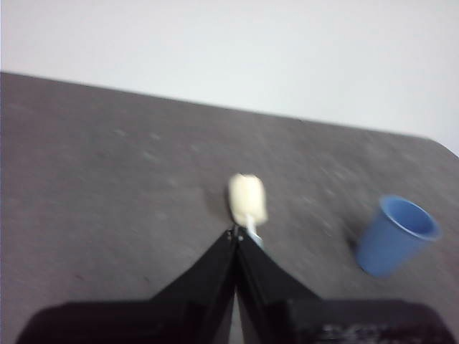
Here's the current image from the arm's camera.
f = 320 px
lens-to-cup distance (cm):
43
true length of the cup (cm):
12
